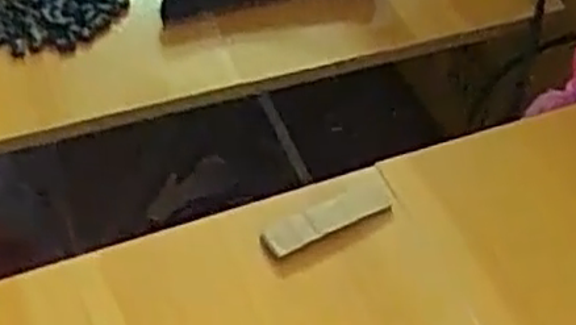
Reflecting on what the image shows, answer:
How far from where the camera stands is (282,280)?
1.760ft

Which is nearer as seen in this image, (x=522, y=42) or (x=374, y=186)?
(x=374, y=186)

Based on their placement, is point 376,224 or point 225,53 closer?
point 376,224

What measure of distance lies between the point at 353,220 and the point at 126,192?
0.643 m

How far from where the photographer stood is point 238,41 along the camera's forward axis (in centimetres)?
79.9

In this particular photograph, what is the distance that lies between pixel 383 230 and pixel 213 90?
213 mm

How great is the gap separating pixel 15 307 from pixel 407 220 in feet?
0.805

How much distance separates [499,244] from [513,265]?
0.017 metres

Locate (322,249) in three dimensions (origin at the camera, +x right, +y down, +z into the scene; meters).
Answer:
(0.022, 0.054, 0.553)

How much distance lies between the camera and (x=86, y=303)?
20.41 inches

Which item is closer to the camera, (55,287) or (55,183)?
(55,287)

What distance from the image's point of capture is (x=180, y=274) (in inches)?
21.09

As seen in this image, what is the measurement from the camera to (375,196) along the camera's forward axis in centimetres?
57.2

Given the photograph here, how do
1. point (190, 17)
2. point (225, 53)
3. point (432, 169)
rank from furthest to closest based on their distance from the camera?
point (190, 17), point (225, 53), point (432, 169)

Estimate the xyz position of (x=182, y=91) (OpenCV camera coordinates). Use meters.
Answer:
(-0.081, -0.055, 0.692)

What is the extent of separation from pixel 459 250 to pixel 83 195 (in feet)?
2.362

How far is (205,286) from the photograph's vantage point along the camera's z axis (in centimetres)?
52.8

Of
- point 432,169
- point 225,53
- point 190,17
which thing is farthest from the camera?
point 190,17

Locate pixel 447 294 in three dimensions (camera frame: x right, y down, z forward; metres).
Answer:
(0.099, 0.081, 0.547)

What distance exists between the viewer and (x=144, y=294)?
0.523m

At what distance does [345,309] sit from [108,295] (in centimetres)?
13.9

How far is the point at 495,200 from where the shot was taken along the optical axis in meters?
0.577

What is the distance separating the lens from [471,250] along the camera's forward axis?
1.836 feet
